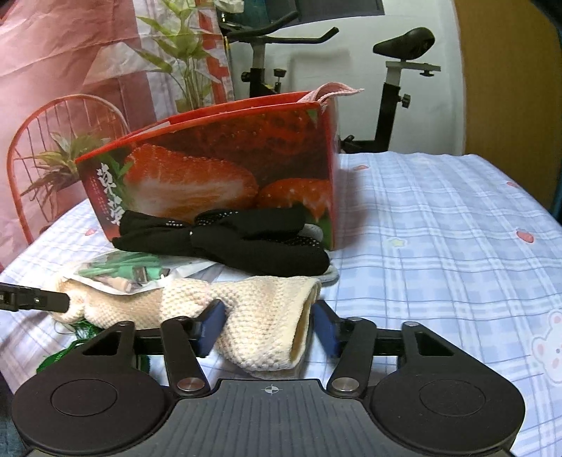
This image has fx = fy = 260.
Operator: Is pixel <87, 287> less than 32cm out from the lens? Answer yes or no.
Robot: yes
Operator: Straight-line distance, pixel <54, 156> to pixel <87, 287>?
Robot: approx. 59.5cm
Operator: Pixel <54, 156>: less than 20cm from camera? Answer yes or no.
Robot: no
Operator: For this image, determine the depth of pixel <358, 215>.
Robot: approx. 27.0cm
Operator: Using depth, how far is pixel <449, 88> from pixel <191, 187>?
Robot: approx. 119.7cm
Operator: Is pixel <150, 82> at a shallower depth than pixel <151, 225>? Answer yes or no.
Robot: no
